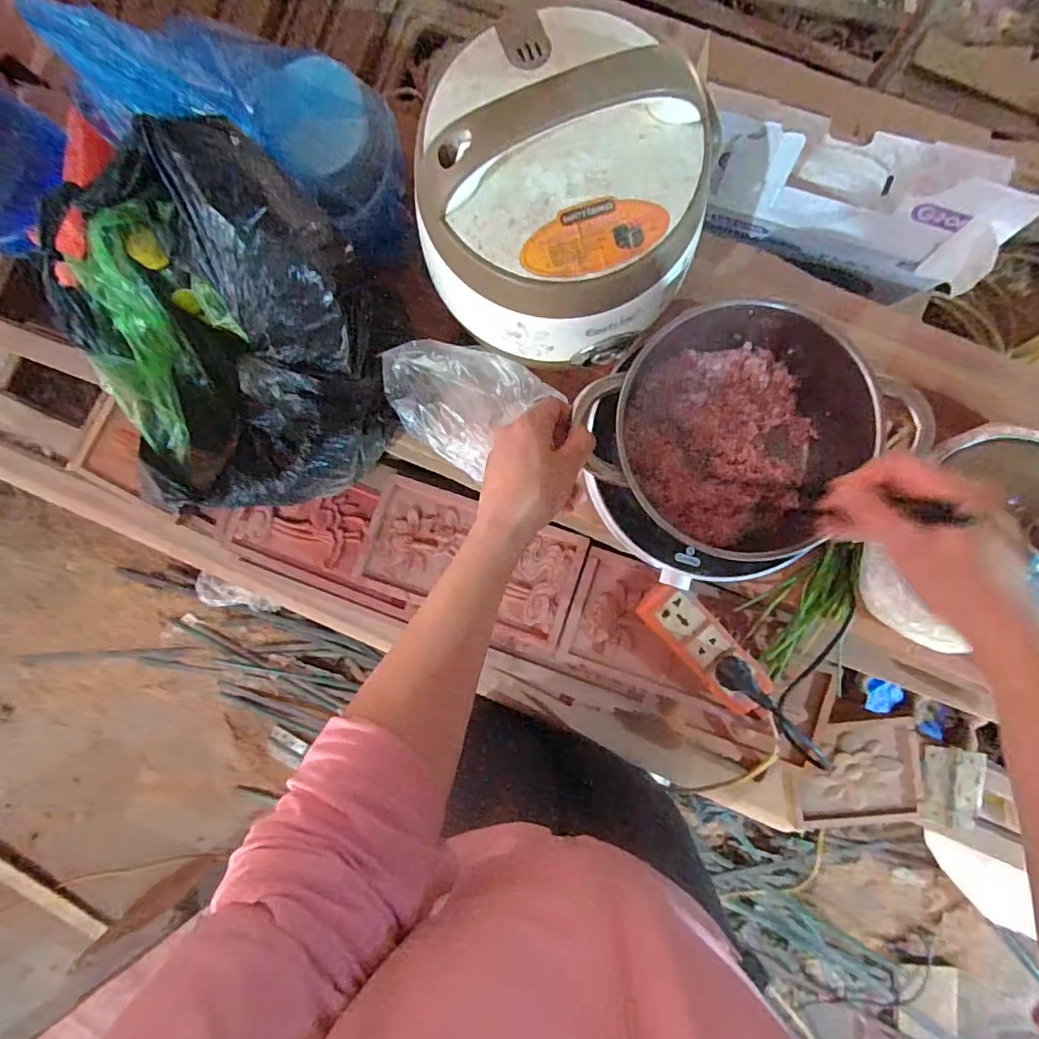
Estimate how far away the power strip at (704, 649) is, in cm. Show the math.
Endpoints: (650, 589), (759, 708)
True size ≈ 17.6 cm
Size in the image = √((759 − 650)² + (708 − 589)²) = 161 px
Focal length ≈ 540 px
Distance = focal length × true size ÷ size in the image = 540 × 17.6 ÷ 161 = 59.0 cm
